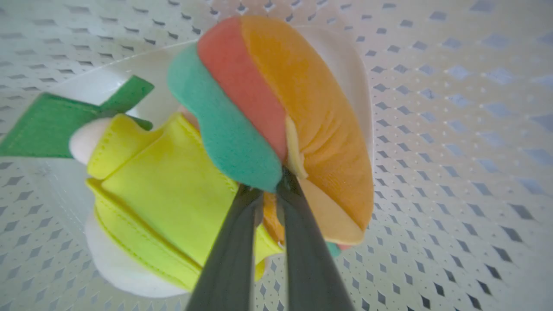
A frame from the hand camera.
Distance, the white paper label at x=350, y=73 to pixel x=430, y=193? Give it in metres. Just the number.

0.091

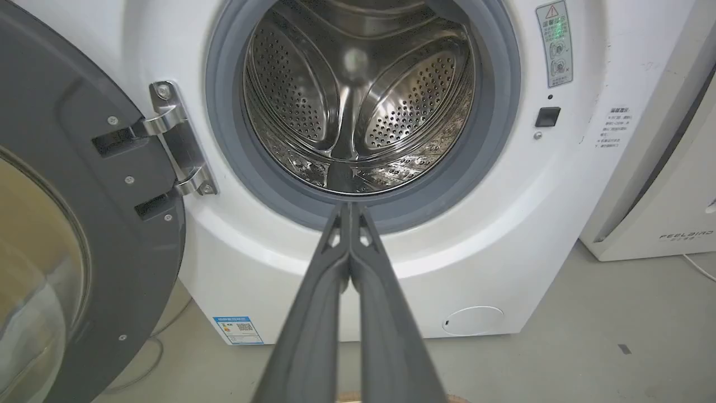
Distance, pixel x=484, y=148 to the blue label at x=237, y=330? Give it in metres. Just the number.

0.540

